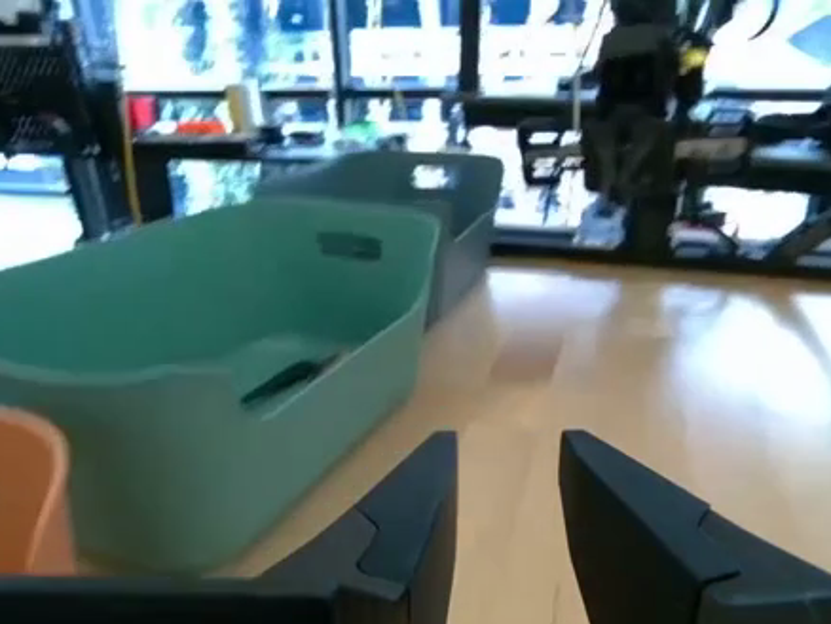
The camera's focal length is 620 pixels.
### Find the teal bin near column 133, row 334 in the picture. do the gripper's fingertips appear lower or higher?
lower

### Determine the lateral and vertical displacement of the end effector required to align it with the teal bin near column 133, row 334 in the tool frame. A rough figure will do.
left by 22 cm, down by 7 cm

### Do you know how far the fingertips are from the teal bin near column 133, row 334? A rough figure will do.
approx 37 cm

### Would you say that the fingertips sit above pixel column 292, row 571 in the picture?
yes

